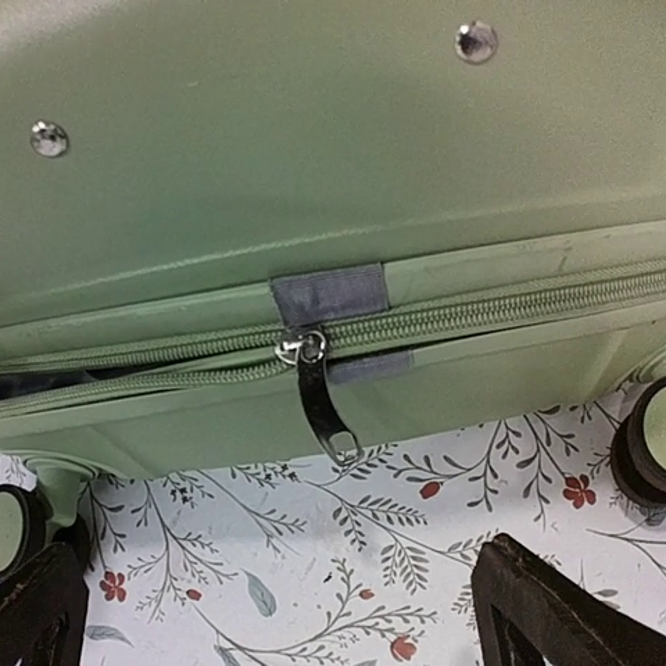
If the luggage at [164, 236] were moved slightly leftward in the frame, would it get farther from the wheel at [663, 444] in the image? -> Yes
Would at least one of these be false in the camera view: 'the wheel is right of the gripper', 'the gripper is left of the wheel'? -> No
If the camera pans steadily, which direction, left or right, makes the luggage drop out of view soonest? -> Right
